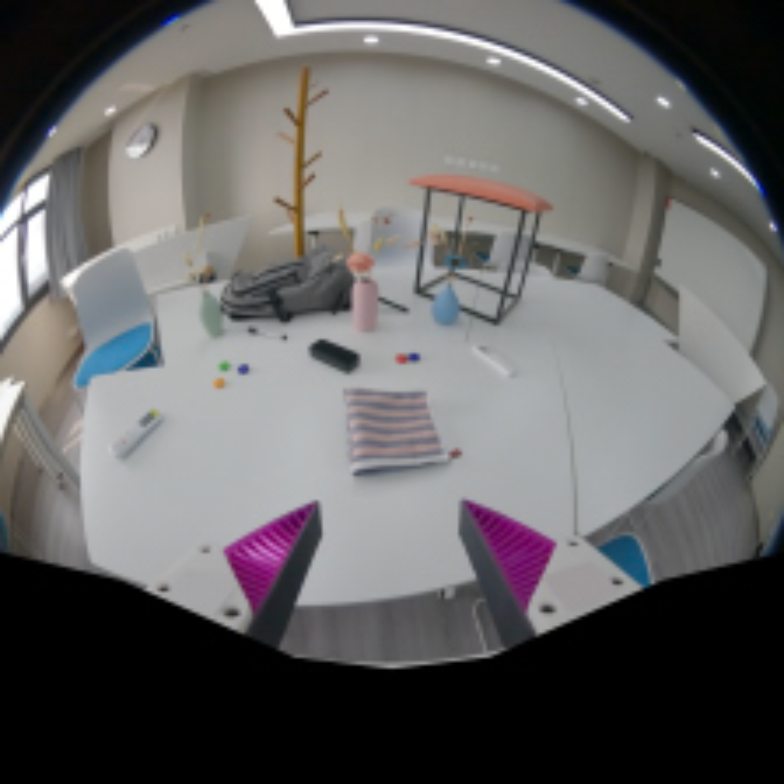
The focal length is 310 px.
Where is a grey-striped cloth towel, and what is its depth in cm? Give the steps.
Location: (386, 432)
Opposite edges: (349, 432), (432, 420)
Apparent size = sqrt((432 - 349)^2 + (432 - 420)^2) = 84 px
Physical size ≈ 16.7 cm
Depth = focal length * physical size / apparent size = 310 * 16.7 / 84 = 61.6 cm
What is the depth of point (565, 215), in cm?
270.1
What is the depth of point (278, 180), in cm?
216.0
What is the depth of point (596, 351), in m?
0.944
